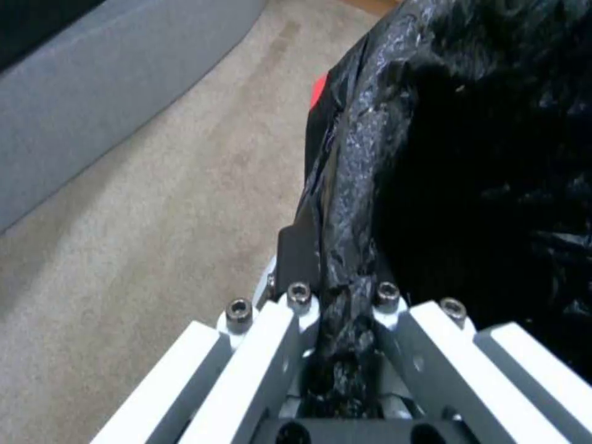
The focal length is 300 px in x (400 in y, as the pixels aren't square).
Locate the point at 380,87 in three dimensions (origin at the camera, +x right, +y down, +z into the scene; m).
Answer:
(0.032, -0.038, 0.114)

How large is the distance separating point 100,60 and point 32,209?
220 millimetres

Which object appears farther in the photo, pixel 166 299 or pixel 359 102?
pixel 166 299

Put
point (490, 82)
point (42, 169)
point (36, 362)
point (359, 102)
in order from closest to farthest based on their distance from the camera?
point (359, 102), point (490, 82), point (36, 362), point (42, 169)

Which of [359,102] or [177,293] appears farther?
[177,293]

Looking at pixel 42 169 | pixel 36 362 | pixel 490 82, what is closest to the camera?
pixel 490 82

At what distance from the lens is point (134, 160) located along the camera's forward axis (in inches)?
23.14

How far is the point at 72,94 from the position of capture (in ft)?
1.572

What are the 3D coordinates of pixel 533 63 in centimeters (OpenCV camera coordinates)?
(11.3, -5.7, 14.3)

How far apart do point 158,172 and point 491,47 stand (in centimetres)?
57.2

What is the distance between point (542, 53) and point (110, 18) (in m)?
0.582

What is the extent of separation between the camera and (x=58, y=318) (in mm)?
433

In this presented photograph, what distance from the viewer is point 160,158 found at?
23.65 inches

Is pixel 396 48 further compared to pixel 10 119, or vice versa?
pixel 10 119

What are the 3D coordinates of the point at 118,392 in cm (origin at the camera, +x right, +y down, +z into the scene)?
(-24.0, 17.2, 40.2)

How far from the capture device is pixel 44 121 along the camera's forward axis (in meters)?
0.460

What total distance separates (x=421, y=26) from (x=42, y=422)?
20.16 inches

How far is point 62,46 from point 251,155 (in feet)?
1.094

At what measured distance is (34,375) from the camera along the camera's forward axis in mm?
397

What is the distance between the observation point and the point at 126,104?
57.4 centimetres

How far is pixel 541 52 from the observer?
0.460 feet

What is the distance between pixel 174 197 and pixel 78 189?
0.167 meters

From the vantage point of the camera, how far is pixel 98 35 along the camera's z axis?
0.482 metres
